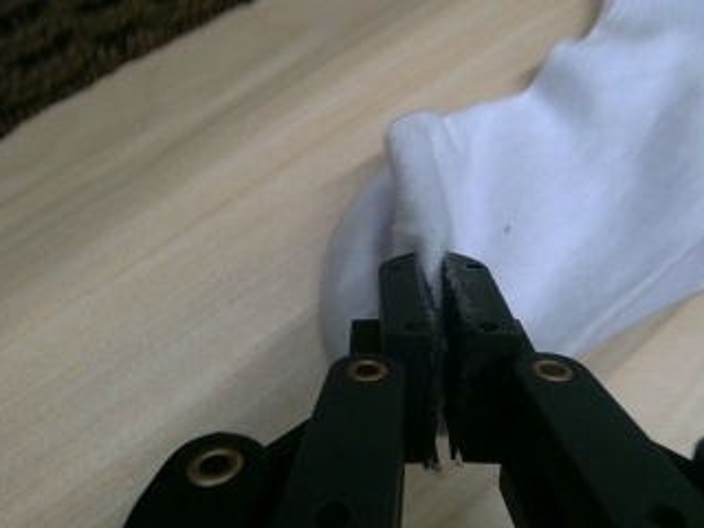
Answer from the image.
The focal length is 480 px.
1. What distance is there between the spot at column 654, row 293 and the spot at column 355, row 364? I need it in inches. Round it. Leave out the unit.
4
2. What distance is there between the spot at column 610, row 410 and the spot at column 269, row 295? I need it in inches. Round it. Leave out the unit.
4
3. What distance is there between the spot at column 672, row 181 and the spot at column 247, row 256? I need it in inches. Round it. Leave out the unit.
5
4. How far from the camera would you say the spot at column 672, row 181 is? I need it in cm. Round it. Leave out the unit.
14
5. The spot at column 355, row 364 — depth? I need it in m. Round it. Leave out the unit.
0.07
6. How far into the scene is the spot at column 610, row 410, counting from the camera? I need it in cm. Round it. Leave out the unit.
6
